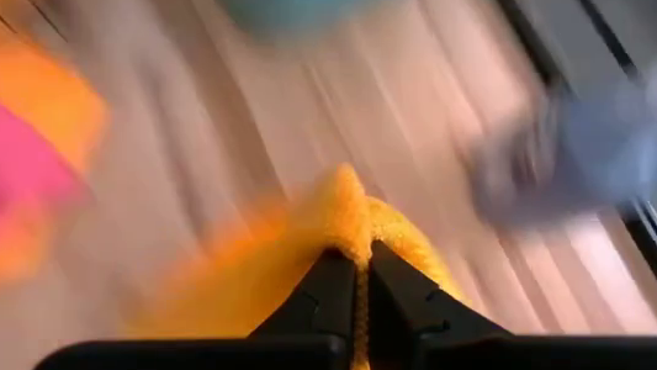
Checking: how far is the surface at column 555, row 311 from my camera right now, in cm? Close to 38.4 centimetres.
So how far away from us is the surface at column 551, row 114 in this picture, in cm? Close to 31.4 centimetres.
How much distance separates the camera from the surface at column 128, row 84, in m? The surface at column 128, row 84 sits about 0.384 metres away.
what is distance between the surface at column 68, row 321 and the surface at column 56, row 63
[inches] Close to 9.4 inches.
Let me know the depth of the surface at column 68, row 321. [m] It's roughly 0.313 metres from the lens.
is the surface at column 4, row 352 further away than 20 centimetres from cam Yes
